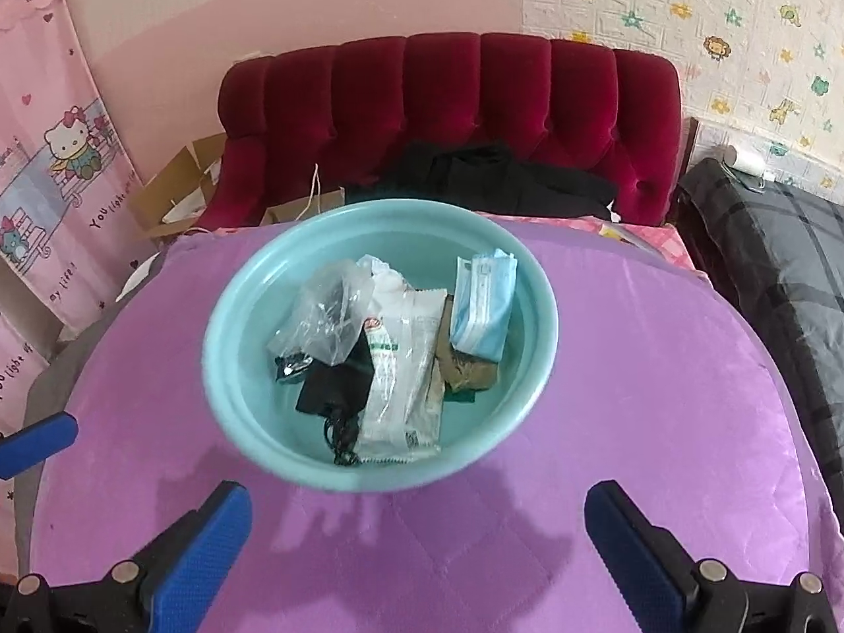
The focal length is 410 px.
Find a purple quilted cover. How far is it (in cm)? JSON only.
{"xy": [445, 622], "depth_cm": 25.0}
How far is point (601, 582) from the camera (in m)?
0.248
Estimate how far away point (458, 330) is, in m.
0.295
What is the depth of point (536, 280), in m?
0.293
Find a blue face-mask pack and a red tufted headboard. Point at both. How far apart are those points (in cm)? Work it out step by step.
Blue face-mask pack: at (485, 286), depth ≈ 29.2 cm
Red tufted headboard: at (602, 110), depth ≈ 77.3 cm
Offset across the image ≈ 69.2 cm
Depth offset = 77.3 - 29.2 = 48.1 cm
Total distance = sqrt(offset across the image^2 + depth offset^2) = sqrt(69.2^2 + 48.1^2) = 84.3 cm
